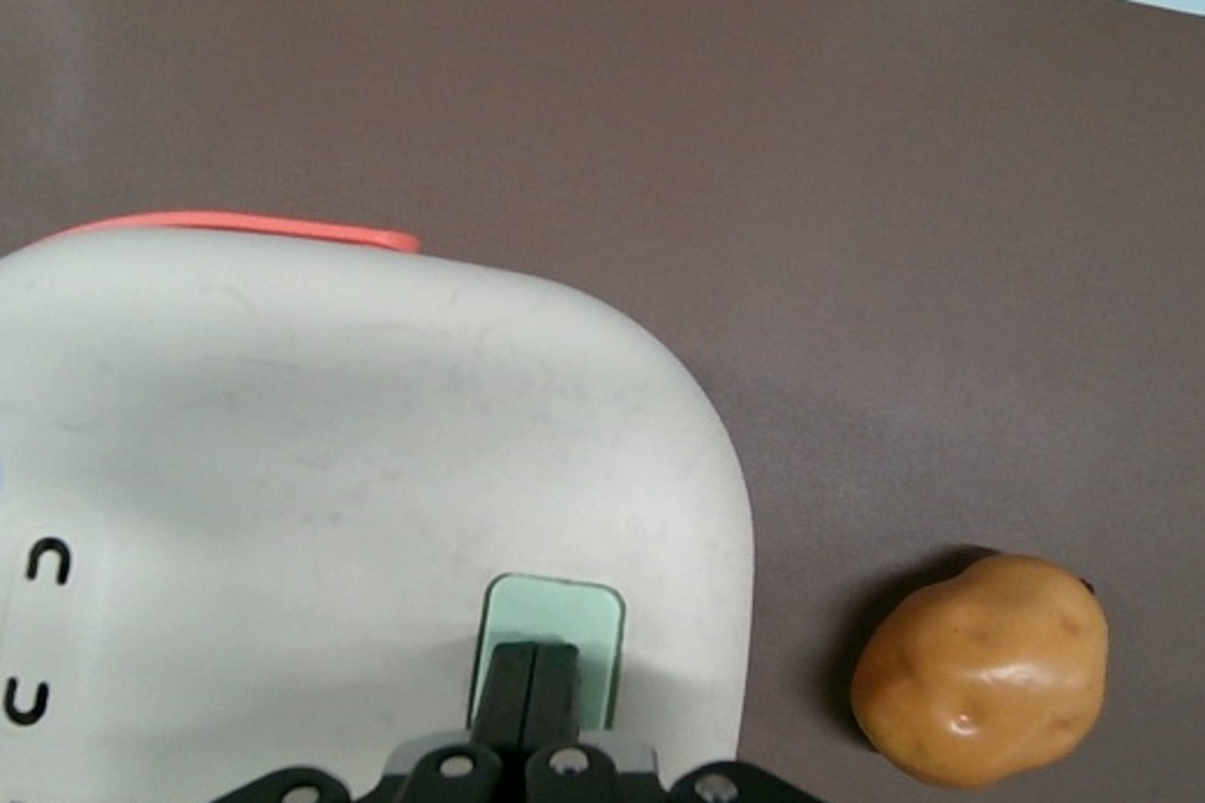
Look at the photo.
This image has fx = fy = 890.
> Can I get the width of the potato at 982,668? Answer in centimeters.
8.9 cm.
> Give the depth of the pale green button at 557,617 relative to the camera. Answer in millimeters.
158 mm.
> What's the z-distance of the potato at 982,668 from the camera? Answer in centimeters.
28.7 cm.
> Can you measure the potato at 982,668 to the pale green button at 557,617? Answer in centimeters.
19.1 cm.
